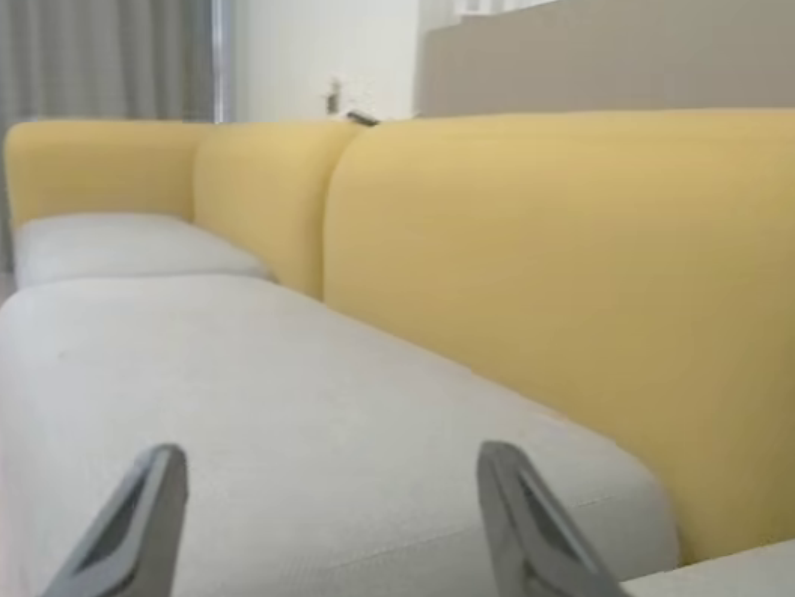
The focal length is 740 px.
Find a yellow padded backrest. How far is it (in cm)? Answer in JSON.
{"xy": [718, 275], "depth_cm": 69.5}
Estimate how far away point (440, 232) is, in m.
1.147
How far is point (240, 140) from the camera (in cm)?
209.6
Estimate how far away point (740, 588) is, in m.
0.466
